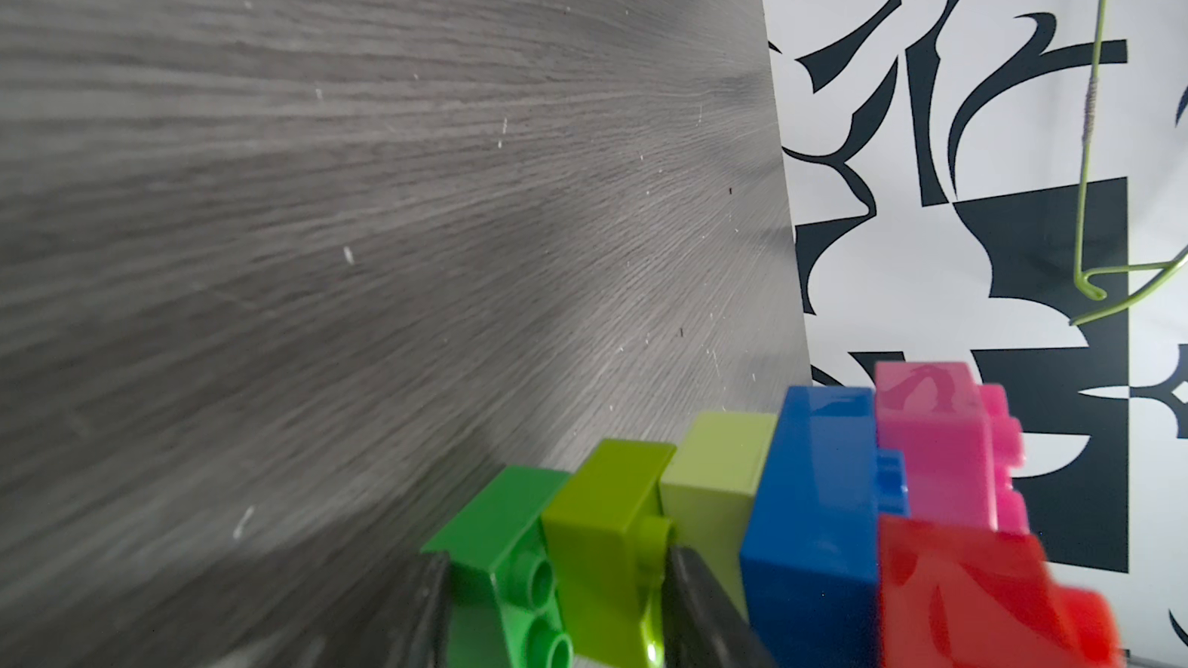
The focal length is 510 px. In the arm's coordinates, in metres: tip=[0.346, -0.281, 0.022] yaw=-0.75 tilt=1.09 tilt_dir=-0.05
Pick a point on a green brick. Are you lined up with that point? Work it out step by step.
Green brick: at (504, 605)
Going straight down, the gripper lands at: (538, 583)
Error right in the image ≈ -0.019 m
Error up in the image ≈ 0.004 m
Image right, in the arm's axes = (cos(yaw), sin(yaw)) = (cos(-0.75), sin(-0.75)) = (0.732, -0.682)
Image up, in the arm's axes = (-sin(yaw), cos(yaw)) = (0.682, 0.732)
Move = error right × image right + error up × image up = -0.019 × (0.732, -0.682) + 0.004 × (0.682, 0.732) = (-0.011, 0.016) m
New position = tip + move = (0.346, -0.281) + (-0.011, 0.016) = (0.335, -0.265) m
Distance to move = √((-0.011)² + 0.016²) = 0.019 m
Lined up (within 0.02 m)? 0.019 < 0.02, so yes
